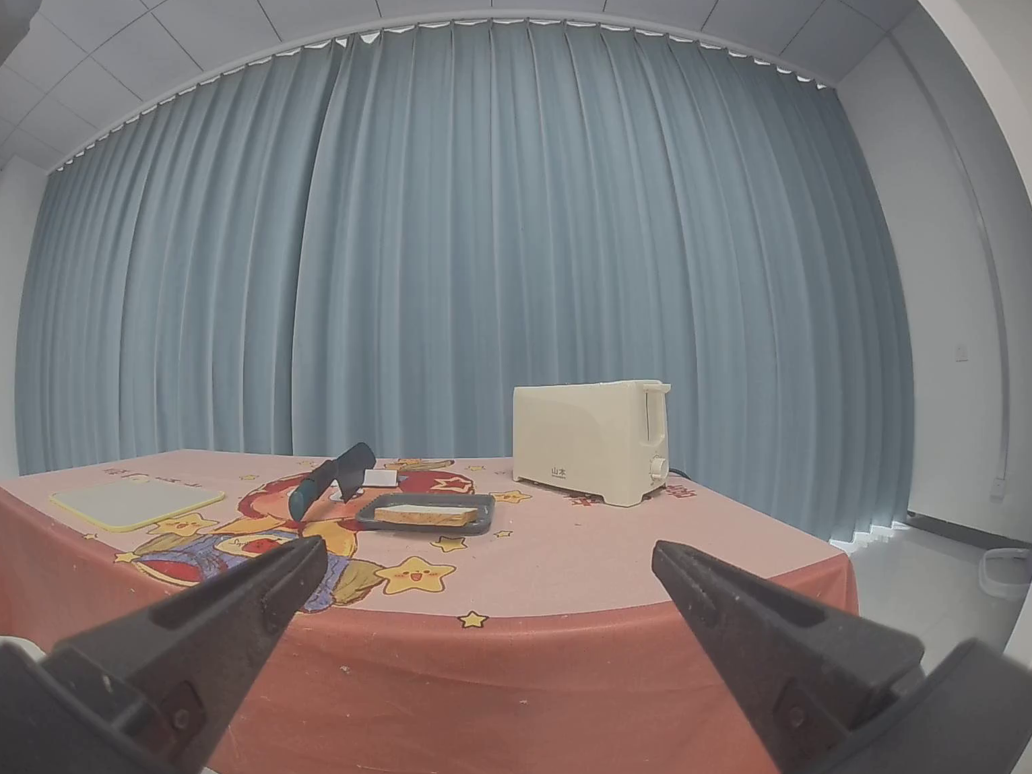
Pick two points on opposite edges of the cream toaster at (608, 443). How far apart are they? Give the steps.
Actual span ≈ 23.8 cm
Edges: (512, 443), (667, 443)
Apparent span = 667 − 512 = 155 px
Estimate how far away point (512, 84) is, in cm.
136.6
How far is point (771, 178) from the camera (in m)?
1.32
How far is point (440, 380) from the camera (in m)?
1.27
